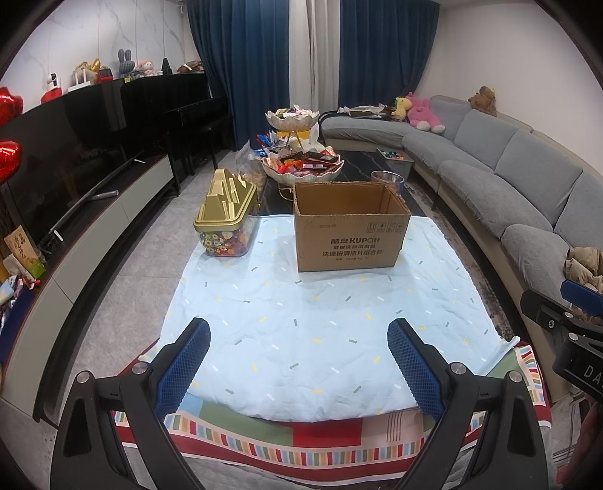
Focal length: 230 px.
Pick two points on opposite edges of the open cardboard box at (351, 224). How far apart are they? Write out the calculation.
Real size ~ 20.8 cm
Opposite edges: (350, 181), (354, 269)
Size in the image = sqrt((354 - 350)**2 + (269 - 181)**2) = 88 px
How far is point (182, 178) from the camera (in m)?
1.923
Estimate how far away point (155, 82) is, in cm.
121.8
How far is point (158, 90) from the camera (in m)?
1.297
